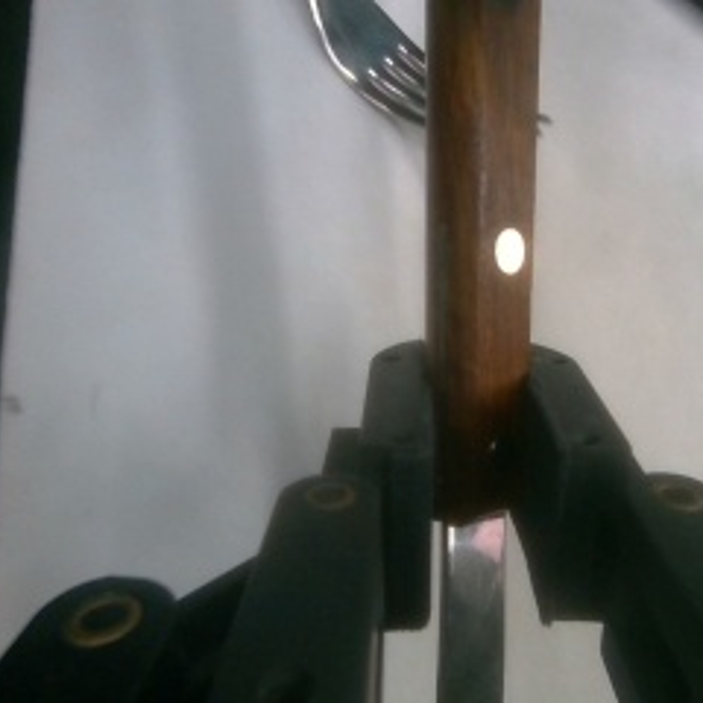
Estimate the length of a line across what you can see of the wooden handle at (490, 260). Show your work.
Actual size ≈ 1.2 cm
Edge pixels: (429, 260), (531, 260)
Size in pixels = 531 − 429 = 102 px
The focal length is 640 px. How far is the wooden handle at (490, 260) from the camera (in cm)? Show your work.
Distance from the camera = focal length × actual size / size in pixels = 640 × 1.2 / 102 = 7.5 cm
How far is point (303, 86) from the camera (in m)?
0.15
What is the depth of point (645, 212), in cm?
19.1
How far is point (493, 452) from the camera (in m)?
0.08
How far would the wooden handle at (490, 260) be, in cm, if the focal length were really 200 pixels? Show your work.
Distance from the camera = focal length × actual size / size in pixels = 200 × 1.2 / 102 = 2.4 cm
